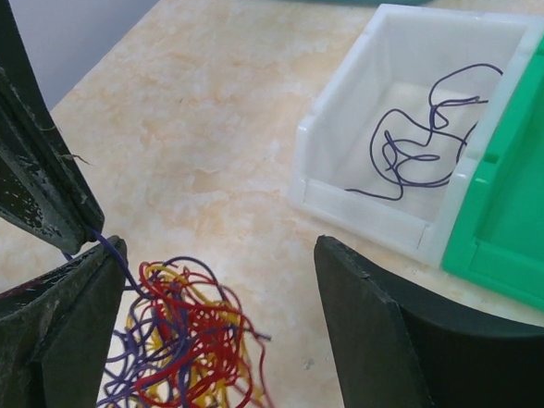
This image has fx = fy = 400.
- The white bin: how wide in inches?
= 4.7
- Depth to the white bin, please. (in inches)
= 13.0
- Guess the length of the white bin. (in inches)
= 7.2
